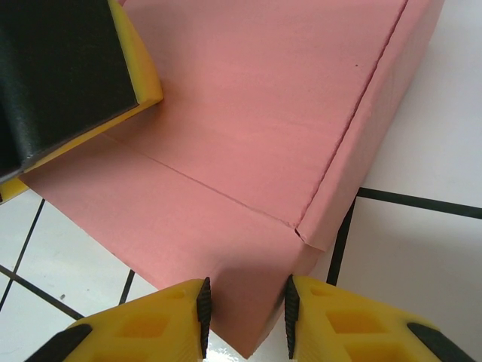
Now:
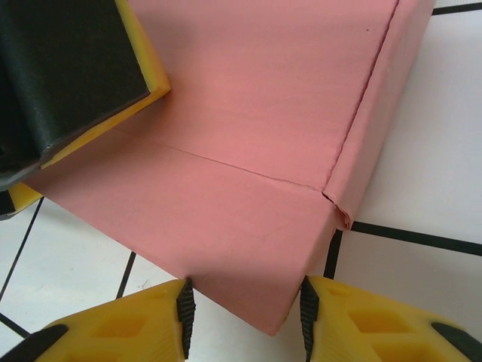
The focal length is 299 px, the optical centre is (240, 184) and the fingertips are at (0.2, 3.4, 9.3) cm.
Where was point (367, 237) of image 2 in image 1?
[375, 204]
